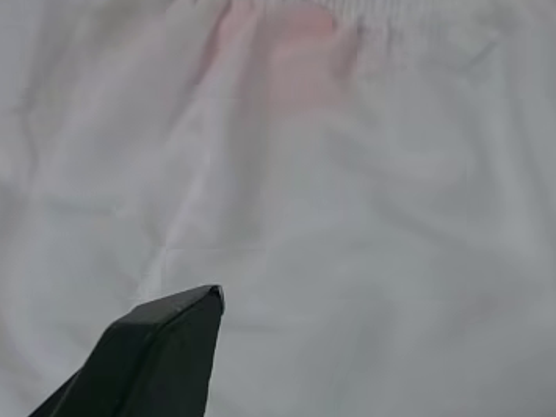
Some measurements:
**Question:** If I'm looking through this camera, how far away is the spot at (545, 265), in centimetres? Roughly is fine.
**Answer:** Roughly 18 centimetres.

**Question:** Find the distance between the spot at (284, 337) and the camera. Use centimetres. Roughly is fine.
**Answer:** Roughly 20 centimetres.

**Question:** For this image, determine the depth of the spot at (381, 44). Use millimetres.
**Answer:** Roughly 255 millimetres.

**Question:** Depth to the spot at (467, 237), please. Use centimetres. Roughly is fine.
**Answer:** Roughly 20 centimetres.

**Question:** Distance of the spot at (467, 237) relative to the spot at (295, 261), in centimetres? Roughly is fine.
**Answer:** Roughly 6 centimetres.

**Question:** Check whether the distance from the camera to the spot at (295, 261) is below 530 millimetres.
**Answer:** Yes.

